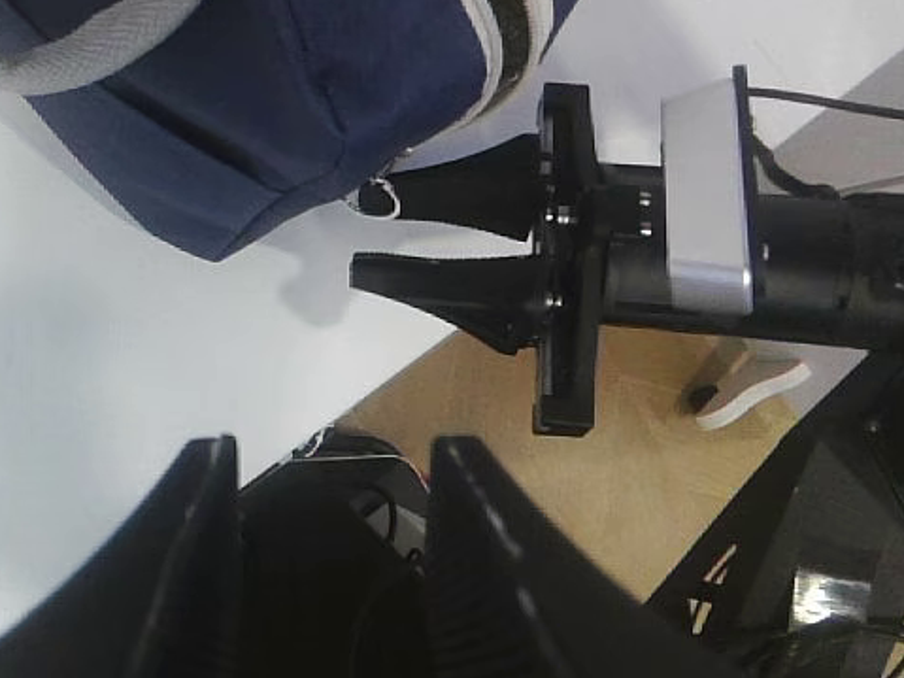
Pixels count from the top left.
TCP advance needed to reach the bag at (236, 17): 0.15 metres
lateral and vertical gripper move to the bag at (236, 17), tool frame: 0.02 metres left, 0.05 metres up
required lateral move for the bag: Left
